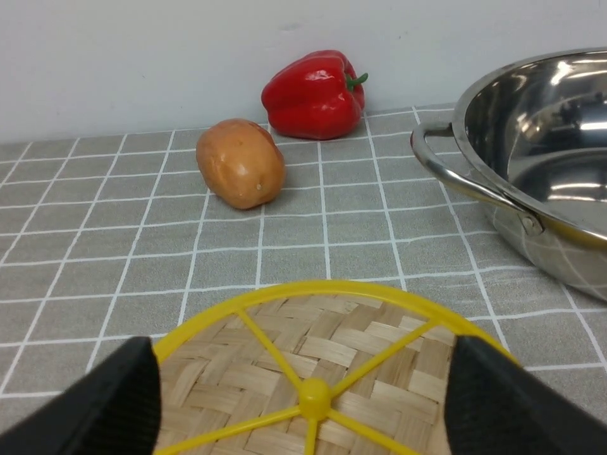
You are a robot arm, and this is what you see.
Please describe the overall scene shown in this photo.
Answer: A grey tiled surface holds a red bell pepper, a brown potato-like object and a shiny metal vessel with a handle. In the foreground is a round item with a yellow rim, yellow spokes and a yellow centre, with a woven tan pattern visible between the spokes. Dark, blurred gripper parts appear at the lower corners.
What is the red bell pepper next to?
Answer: A brown, potato-like object
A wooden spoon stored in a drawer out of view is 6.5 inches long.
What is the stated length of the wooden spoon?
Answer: 6.5 inches
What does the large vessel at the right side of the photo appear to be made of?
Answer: Shiny metal
Which of the two, the spot located at <315, 397> or point <58, 79>, is further from the camera?
Answer: Point <58, 79>.
